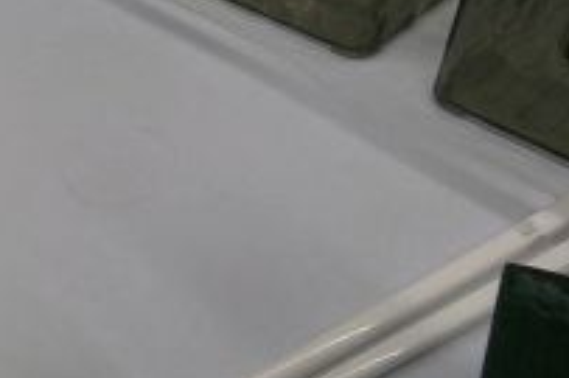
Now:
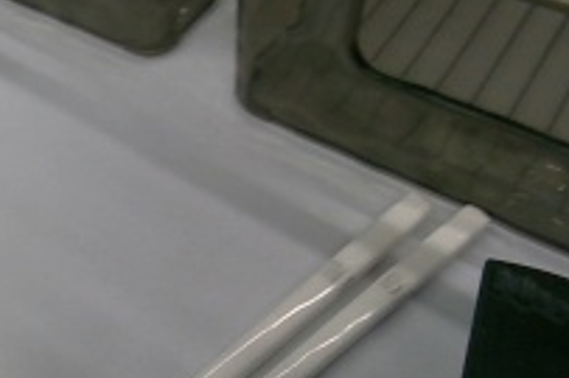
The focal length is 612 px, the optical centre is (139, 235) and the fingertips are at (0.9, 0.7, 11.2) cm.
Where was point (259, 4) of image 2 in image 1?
[479, 7]
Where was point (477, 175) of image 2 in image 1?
out of view
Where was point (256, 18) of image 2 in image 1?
[473, 20]
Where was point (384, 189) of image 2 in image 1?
out of view
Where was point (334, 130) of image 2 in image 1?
[526, 125]
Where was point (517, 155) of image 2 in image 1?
out of view
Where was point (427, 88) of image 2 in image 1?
out of view
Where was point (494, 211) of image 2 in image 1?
out of view
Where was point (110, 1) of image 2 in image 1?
[328, 7]
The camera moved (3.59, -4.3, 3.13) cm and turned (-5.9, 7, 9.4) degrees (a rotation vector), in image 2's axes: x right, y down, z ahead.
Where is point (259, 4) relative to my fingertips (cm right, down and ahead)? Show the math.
Match in image 1: (479, 7)
Lens distortion: small
Corrected for the turn = (479, 7) rotated by (5.9, -7, -9.4) degrees = (355, -100)
Disparity in y = -100 − 4 = -104 px
Pixels from centre = -100 − 235 = -335 px
Depth = (focal length × move down − pixels from centre × move ahead) / disparity = (612 × (-4.3) − (-335) × 3.13) / (-104) = (-2631.6 − (-1048.55)) / (-104) = -1583.05 / (-104) = 15.2 cm
Right of the camera = (x − centre x) × depth / focal length = (259 − 139) × 15.2 / 612 = 3.0 cm
Down from the camera = (y − centre y) × depth / focal length = (4 − 235) × 15.2 / 612 = -5.7 cm
Offset = (right, down, depth) − fingertips = (3.0, -5.7, 15.2) − (0.9, 0.7, 11.2) = (2.1, -6.4, 4.0) cm
Between the fingers? no
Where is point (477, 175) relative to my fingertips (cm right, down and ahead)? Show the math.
Match in image 1: out of view, so can't triangulate
Depth by eye ≈ 14.5 cm
Right of the camera = (x − centre x) × depth / focal length = (477 − 139) × 14.5 / 612 = 8.0 cm
Down from the camera = (y − centre y) × depth / focal length = (175 − 235) × 14.5 / 612 = -1.4 cm
Offset = (right, down, depth) − fingertips = (8.0, -1.4, 14.5) − (0.9, 0.7, 11.2) = (7.1, -2.1, 3.3) cm
Between the fingers? no
